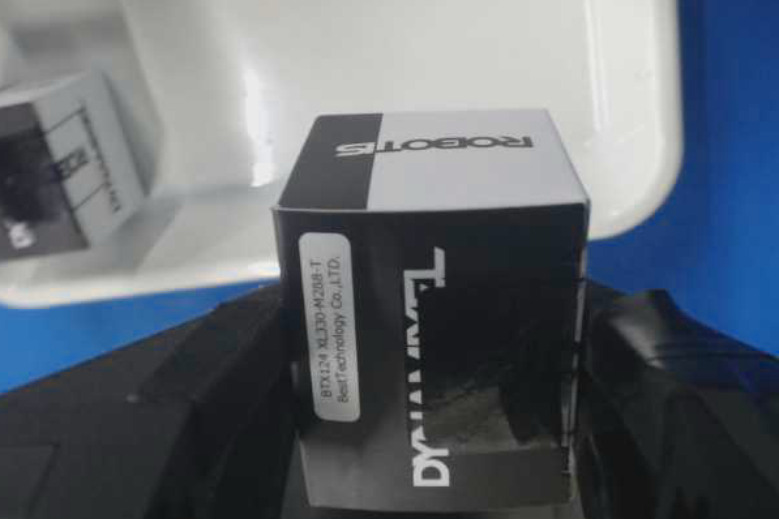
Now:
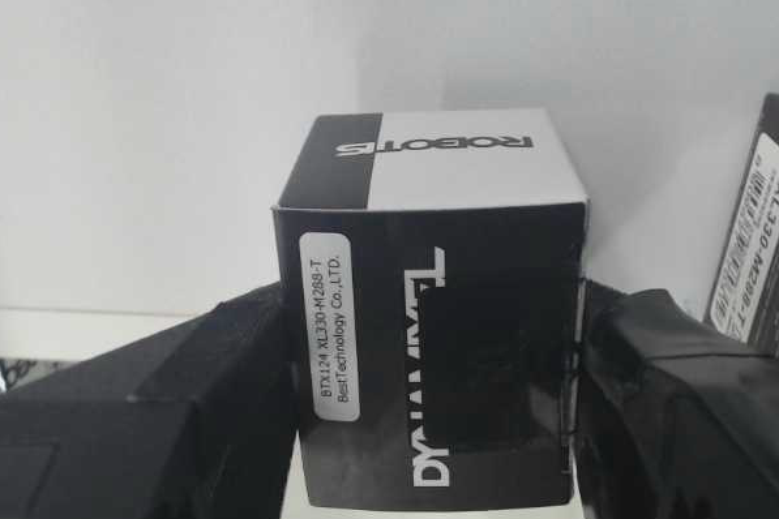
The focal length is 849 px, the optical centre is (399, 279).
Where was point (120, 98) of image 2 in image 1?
out of view
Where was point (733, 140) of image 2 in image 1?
out of view
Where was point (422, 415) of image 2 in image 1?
moved
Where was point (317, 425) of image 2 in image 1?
moved
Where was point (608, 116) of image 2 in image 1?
out of view
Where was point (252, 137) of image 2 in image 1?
out of view
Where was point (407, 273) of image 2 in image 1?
moved
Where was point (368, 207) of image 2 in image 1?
moved
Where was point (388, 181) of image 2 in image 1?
moved
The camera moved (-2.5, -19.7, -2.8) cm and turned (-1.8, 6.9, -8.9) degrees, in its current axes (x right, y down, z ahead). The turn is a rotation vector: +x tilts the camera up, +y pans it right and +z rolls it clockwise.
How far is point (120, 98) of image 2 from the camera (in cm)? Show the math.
In image 1: out of view, so can't triangulate
Depth ≈ 19.1 cm
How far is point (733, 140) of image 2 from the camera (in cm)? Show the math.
In image 1: out of view, so can't triangulate
Depth ≈ 18.7 cm
